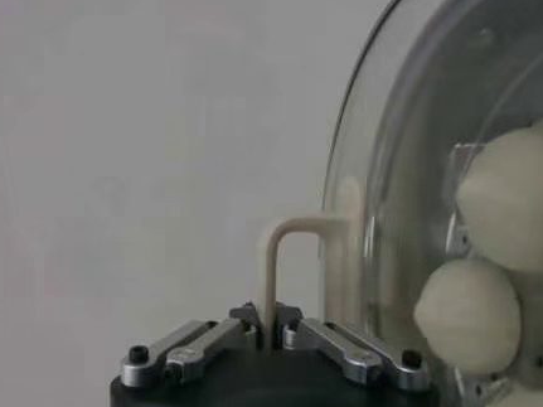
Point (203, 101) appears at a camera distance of 497 mm.
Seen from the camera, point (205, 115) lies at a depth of 497 mm.
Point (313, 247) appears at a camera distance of 514 mm.
